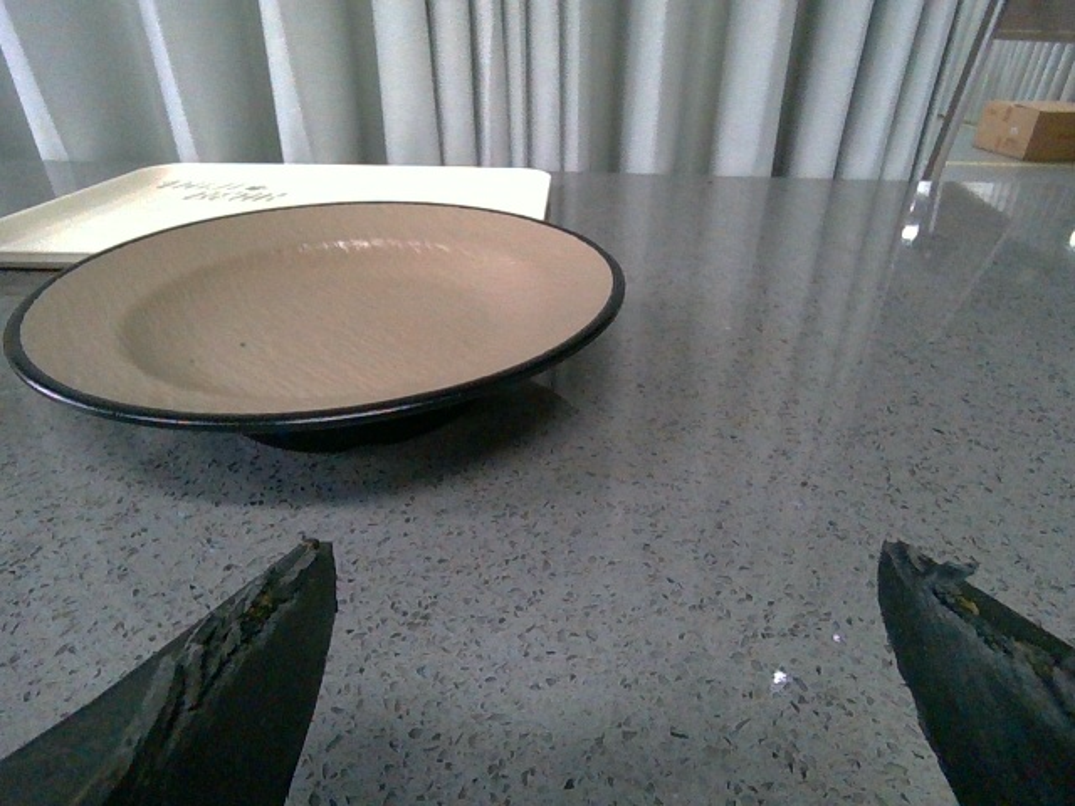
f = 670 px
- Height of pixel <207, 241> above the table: 4.5cm
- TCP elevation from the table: 6.9cm
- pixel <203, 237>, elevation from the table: 4.7cm
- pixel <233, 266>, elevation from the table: 3.5cm
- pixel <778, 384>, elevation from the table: 0.0cm
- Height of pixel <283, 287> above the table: 2.5cm
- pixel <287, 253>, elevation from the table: 3.4cm
